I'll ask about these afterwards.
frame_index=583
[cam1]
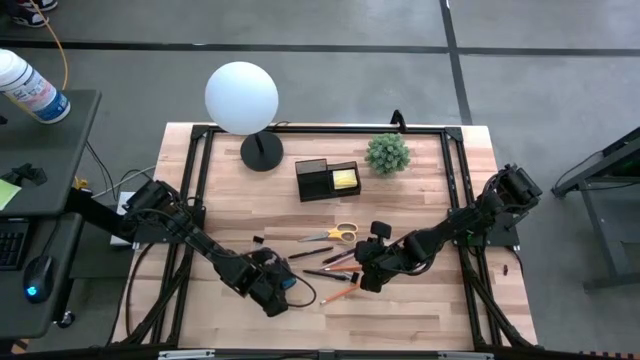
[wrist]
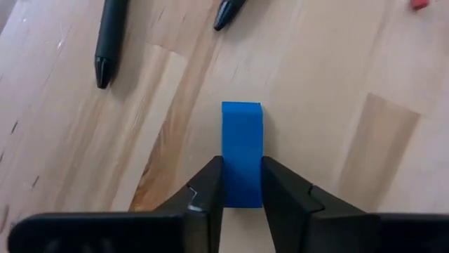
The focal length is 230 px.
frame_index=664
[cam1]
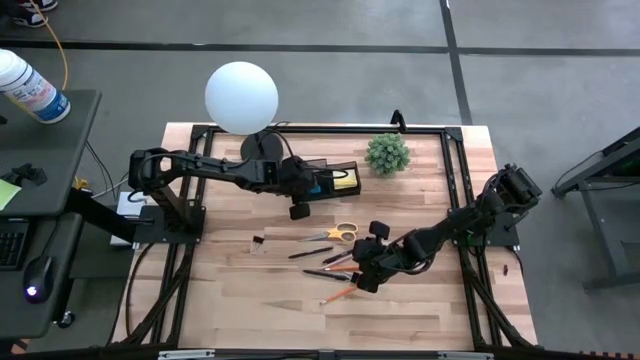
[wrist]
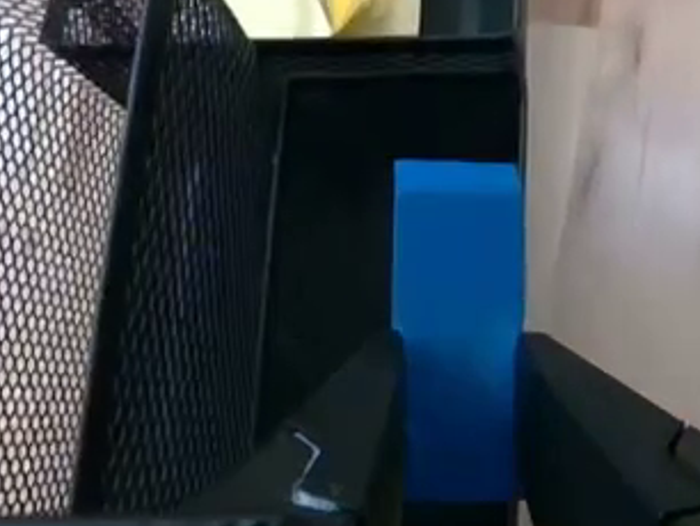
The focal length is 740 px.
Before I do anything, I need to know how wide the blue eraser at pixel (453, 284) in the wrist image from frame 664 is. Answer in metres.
approximately 0.015 meters

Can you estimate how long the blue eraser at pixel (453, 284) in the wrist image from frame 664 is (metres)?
approximately 0.044 meters

